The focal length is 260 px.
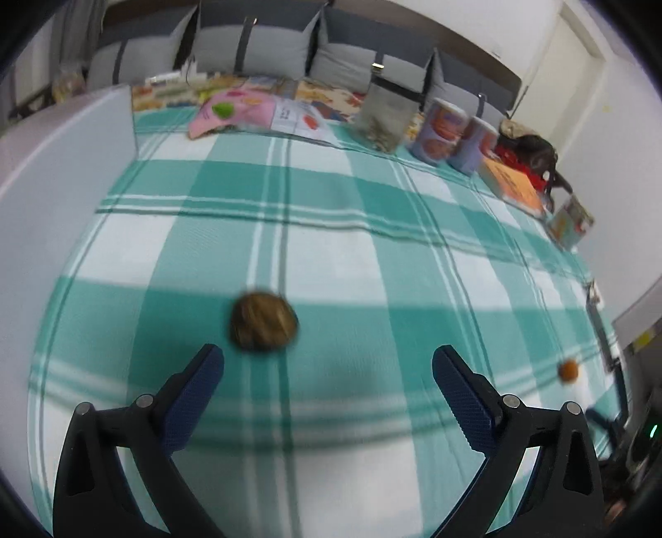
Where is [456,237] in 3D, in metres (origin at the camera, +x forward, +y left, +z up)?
(0.279, -0.156, 0.044)

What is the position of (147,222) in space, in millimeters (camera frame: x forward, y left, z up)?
(179, 157, 45)

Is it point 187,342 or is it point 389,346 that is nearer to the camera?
point 187,342

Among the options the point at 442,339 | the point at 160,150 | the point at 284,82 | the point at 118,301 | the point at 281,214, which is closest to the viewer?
the point at 118,301

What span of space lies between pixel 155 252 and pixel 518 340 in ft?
1.139

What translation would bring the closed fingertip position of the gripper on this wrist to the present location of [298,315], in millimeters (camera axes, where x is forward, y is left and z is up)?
(39, 19, 7)

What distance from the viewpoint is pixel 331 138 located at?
0.337 m

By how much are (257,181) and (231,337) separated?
16.7cm

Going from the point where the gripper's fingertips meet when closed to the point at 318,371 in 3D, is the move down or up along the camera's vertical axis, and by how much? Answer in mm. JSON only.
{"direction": "down", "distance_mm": 25}

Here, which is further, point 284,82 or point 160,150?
point 284,82

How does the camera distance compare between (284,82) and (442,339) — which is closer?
(442,339)

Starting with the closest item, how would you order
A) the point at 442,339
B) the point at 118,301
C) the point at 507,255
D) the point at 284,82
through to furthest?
1. the point at 118,301
2. the point at 442,339
3. the point at 507,255
4. the point at 284,82

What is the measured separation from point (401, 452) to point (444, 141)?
0.435 metres

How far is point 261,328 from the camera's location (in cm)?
13.5

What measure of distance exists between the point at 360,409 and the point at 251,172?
0.802ft

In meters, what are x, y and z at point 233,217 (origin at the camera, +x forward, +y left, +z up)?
(0.207, 0.082, 0.049)

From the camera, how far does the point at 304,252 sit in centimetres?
20.3

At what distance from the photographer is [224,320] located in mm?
153

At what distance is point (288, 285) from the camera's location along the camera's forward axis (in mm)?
181

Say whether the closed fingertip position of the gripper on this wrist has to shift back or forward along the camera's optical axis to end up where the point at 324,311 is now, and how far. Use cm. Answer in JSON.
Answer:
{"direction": "forward", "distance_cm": 4.5}

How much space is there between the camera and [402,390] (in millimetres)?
153

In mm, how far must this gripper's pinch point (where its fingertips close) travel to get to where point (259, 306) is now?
43

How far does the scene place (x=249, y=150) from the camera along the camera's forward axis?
0.916 feet

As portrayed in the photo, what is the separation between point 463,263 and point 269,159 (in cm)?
25.1

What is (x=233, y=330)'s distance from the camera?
0.447ft

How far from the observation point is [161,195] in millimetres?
201

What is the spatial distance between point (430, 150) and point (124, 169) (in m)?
0.455
